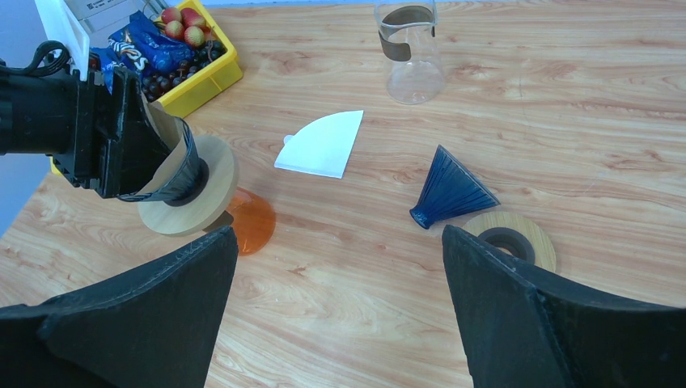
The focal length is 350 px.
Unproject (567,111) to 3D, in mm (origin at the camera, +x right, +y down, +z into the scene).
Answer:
(290, -102, 438)

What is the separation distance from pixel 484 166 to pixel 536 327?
0.392 meters

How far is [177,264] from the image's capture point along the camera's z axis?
99 millimetres

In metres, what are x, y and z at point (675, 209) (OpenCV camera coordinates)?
(0.350, 0.018, 0.358)

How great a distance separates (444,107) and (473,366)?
1.418 feet

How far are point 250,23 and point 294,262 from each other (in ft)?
1.738

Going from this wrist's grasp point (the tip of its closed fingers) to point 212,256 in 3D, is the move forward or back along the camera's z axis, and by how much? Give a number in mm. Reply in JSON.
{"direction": "back", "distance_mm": 28}

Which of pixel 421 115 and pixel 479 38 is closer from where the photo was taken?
pixel 421 115

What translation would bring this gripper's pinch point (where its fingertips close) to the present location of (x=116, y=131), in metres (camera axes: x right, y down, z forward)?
(-0.163, -0.064, 0.110)

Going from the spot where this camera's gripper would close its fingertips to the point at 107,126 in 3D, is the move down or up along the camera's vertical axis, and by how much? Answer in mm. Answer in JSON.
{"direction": "up", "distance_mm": 68}

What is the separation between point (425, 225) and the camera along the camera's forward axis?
0.402m

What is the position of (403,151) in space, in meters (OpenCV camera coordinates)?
(0.088, -0.056, 0.480)

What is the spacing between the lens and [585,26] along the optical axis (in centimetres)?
48.7

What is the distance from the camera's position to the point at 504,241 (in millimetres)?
375

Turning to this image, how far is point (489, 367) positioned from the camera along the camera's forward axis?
4.01 inches

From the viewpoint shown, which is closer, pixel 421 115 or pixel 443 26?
pixel 421 115

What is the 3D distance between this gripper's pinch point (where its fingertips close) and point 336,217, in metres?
0.314

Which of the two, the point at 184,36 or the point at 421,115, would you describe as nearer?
the point at 421,115

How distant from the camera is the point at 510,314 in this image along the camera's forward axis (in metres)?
0.088

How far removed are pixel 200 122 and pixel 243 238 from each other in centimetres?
28.5

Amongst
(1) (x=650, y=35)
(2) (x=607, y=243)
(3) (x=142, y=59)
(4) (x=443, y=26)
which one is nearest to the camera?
(2) (x=607, y=243)

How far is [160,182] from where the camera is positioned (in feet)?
0.967

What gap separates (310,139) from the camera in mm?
533

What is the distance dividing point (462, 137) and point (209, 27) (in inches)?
19.71

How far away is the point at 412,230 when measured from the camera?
0.426 metres

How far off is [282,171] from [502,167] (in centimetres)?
30.2

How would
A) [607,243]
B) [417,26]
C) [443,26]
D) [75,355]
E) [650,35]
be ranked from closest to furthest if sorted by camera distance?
[75,355]
[607,243]
[417,26]
[650,35]
[443,26]
